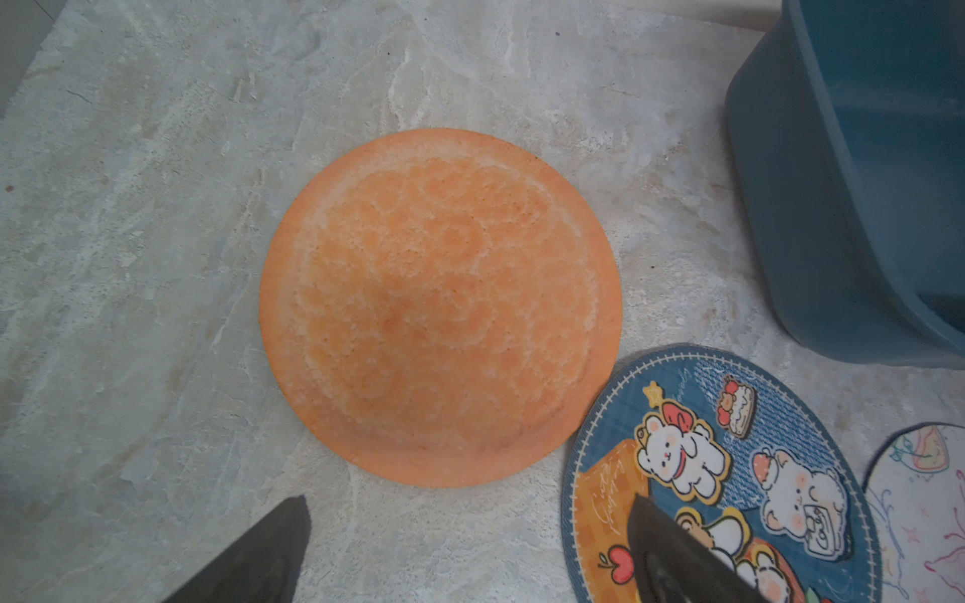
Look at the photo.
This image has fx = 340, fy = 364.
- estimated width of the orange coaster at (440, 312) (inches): 7.9
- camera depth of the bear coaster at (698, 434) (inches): 7.6
